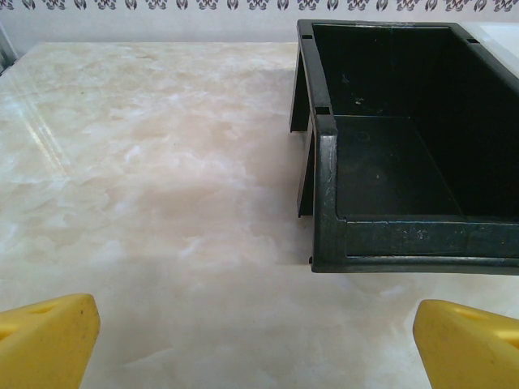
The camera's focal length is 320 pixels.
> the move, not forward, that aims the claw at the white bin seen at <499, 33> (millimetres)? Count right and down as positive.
180, -78
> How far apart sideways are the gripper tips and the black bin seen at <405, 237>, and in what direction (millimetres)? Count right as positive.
72
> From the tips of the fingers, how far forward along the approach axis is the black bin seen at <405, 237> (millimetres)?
60
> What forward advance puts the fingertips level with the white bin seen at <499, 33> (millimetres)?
197
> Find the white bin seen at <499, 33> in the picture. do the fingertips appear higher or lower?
lower
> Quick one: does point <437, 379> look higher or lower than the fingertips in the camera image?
lower
